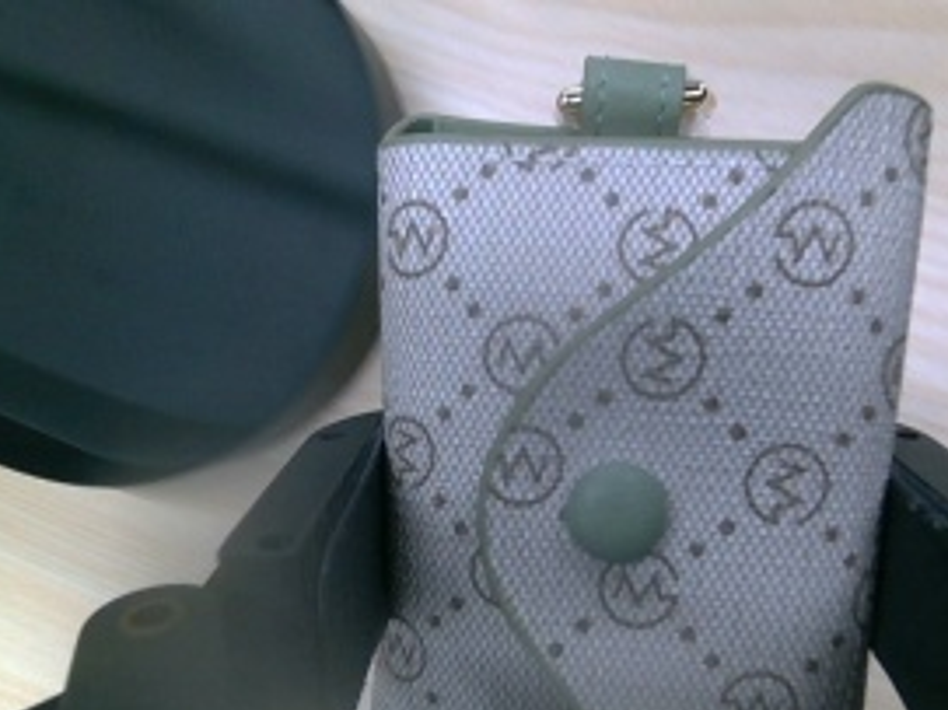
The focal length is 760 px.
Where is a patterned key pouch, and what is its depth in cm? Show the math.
Pixel: (648, 281)
Opposite edges: (388, 447), (888, 456)
Span in the image = sqrt((888 - 388)^2 + (456 - 447)^2) = 500 px
True span: about 5.3 cm
Depth = focal length * true span / span in the image = 760 * 5.3 / 500 = 8.1 cm
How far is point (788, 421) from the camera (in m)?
0.08
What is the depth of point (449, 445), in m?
0.08
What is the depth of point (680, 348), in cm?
7.5
